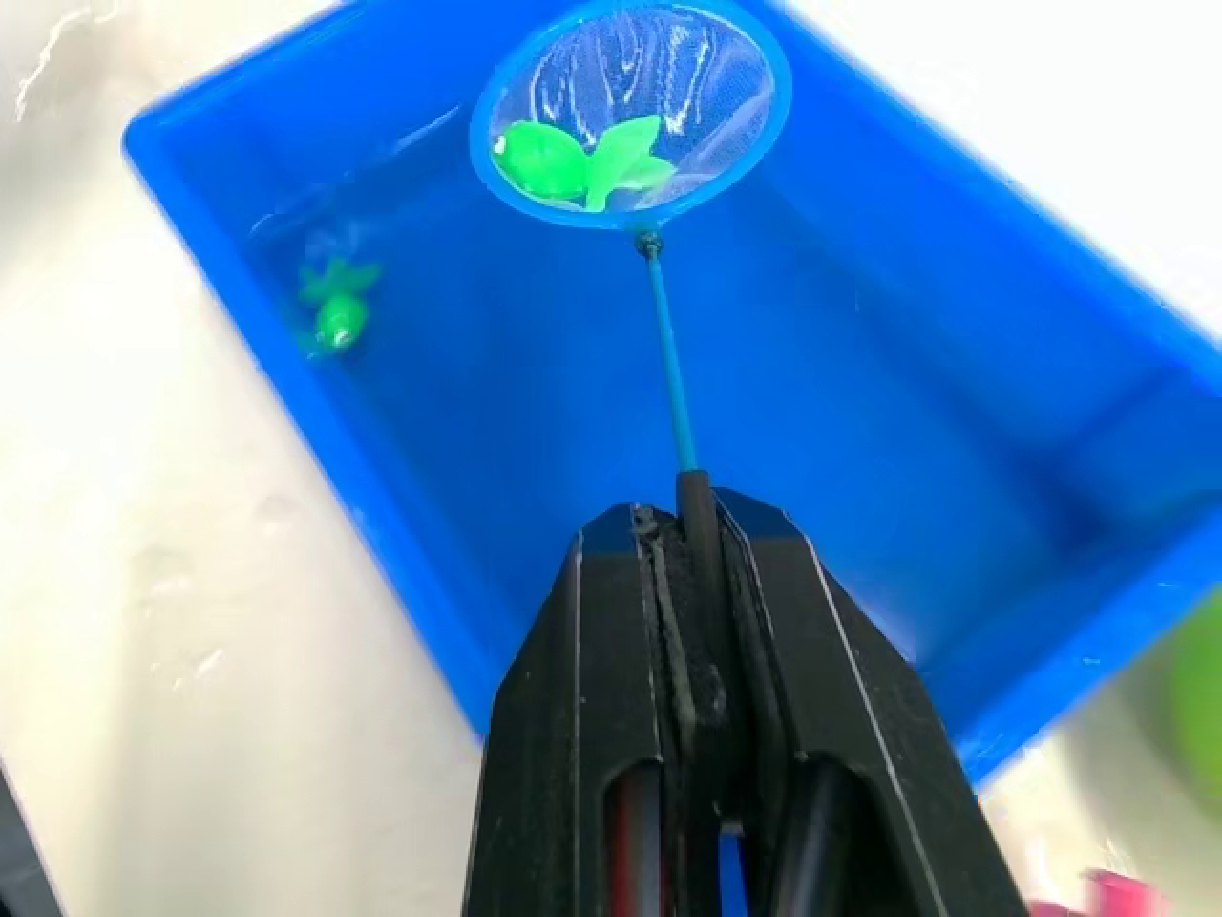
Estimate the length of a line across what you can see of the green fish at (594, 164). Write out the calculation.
Real size ≈ 3.8 cm
Edge pixels: (501, 168), (665, 161)
Size in pixels = √((665 - 501)² + (168 - 161)²) = 164 px
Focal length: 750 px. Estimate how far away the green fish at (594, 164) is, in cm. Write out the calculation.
Distance from the camera = focal length · real size / size in pixels = 750 · 3.8 / 164 = 17.4 cm
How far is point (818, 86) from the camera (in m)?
0.208
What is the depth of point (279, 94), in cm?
24.1
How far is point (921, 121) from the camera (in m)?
0.191
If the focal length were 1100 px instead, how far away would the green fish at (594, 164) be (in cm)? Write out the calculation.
Distance from the camera = focal length · real size / size in pixels = 1100 · 3.8 / 164 = 25.5 cm
